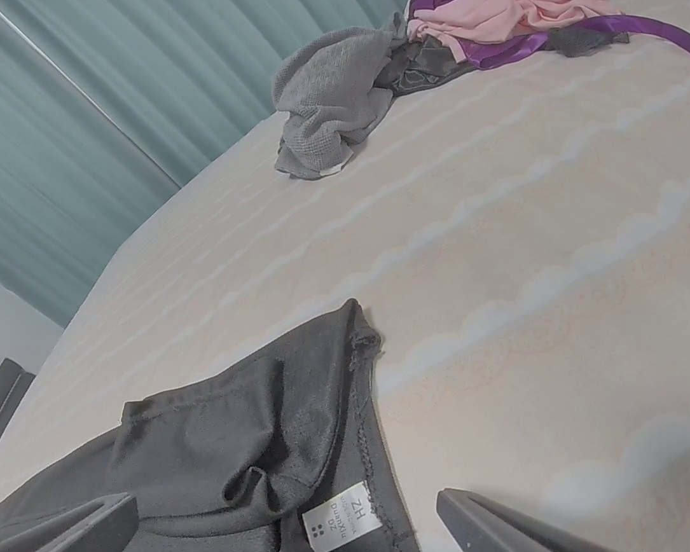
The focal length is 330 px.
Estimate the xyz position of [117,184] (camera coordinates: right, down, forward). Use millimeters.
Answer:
(-1177, -540, 1494)

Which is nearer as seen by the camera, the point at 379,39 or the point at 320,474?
the point at 320,474

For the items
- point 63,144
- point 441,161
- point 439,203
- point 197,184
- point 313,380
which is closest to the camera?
point 313,380

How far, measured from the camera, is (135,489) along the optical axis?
143mm

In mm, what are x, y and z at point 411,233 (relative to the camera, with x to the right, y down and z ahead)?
(42, -27, 210)

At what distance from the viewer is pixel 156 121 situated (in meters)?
1.361

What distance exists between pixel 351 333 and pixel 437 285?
5.0 centimetres

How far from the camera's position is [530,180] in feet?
0.610

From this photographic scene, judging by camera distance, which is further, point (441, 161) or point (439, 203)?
point (441, 161)

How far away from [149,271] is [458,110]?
551mm

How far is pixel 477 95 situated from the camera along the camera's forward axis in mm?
309

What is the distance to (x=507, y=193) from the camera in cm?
18.8

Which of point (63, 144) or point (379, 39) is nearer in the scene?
point (379, 39)

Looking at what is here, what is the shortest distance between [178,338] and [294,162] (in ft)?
0.761

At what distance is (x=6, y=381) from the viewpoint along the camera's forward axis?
140.4 cm

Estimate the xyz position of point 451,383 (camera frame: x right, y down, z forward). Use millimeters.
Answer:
(44, 42, 128)

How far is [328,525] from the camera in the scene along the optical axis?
4.02 inches

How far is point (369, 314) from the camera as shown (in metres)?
0.178

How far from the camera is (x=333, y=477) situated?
11.7 centimetres

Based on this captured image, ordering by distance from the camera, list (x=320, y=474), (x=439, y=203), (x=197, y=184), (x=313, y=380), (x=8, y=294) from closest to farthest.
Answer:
(x=320, y=474) < (x=313, y=380) < (x=439, y=203) < (x=197, y=184) < (x=8, y=294)

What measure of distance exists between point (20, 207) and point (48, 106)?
2.288 feet

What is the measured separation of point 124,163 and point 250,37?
2.859 feet

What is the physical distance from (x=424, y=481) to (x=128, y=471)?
18.5 centimetres
